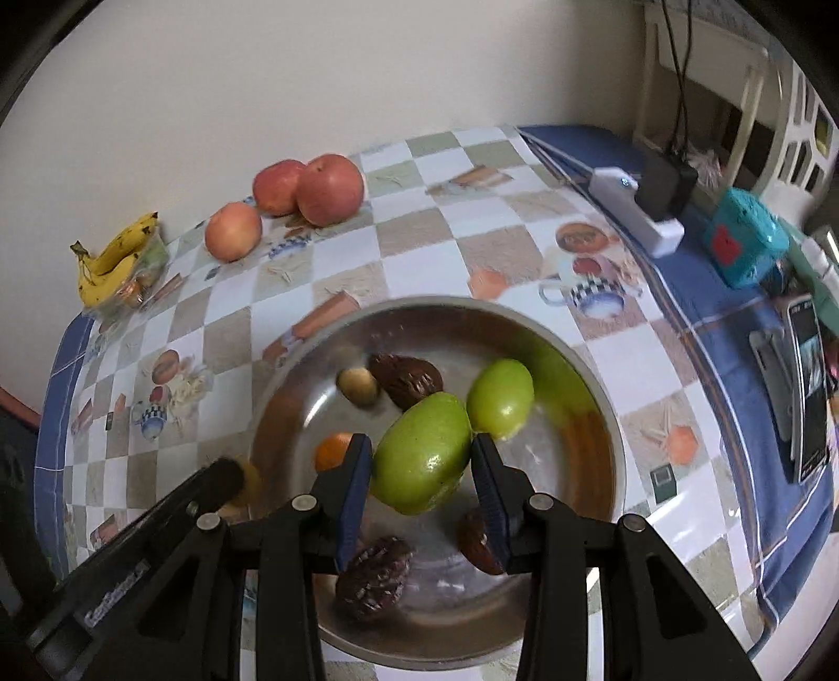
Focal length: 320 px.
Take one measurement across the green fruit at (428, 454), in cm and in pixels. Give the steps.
Real size ≈ 3.3 cm
Edges: (387, 431), (461, 474)
Apparent size = √((461 - 387)² + (474 - 431)²) = 86 px
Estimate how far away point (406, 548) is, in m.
0.16
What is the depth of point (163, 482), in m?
0.21
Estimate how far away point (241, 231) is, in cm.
29.2
